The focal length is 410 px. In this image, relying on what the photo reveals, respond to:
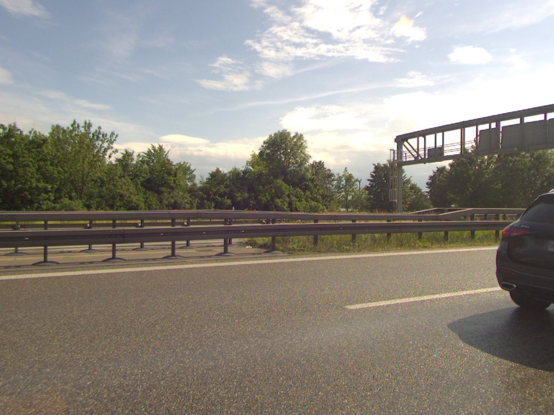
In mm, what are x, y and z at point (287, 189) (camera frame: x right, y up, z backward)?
(1005, 1728, -41071)

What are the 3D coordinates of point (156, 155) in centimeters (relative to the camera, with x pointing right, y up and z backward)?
(-1375, 569, -4607)

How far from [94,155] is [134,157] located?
3428 mm

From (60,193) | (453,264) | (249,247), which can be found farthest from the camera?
(60,193)

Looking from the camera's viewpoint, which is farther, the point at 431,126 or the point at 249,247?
the point at 431,126

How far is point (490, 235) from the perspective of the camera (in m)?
5.12

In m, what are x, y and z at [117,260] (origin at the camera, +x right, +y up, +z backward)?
(-3.32, -1.06, -8.45)

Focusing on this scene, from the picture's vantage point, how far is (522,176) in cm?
6356

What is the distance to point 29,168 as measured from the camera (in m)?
27.8

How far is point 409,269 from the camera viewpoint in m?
8.46

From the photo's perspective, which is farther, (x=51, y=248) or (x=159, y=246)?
(x=159, y=246)

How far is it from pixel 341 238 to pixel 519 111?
85.0ft

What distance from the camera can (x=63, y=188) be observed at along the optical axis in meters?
32.4

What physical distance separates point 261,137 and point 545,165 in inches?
1480

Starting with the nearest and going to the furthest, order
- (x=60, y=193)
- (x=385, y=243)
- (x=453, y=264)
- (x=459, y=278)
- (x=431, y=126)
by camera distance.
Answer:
(x=459, y=278) < (x=453, y=264) < (x=385, y=243) < (x=60, y=193) < (x=431, y=126)

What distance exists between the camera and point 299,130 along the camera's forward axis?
1695 inches

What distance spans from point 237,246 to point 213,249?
51.2 inches

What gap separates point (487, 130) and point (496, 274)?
3254 centimetres

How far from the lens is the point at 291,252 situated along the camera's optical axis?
10169mm

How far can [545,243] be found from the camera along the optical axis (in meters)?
4.72

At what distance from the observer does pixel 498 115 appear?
107ft

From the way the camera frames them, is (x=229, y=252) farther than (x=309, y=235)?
No

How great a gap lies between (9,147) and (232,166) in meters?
18.9
